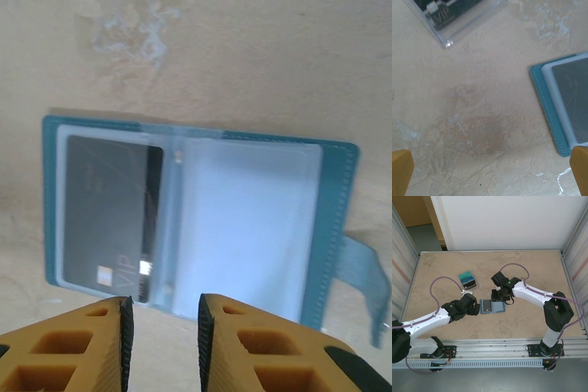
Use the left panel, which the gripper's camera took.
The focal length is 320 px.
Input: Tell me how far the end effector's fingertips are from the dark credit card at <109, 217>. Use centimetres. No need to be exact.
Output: 8cm
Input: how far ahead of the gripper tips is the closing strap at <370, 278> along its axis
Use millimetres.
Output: 48mm
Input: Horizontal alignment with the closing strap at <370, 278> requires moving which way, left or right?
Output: right
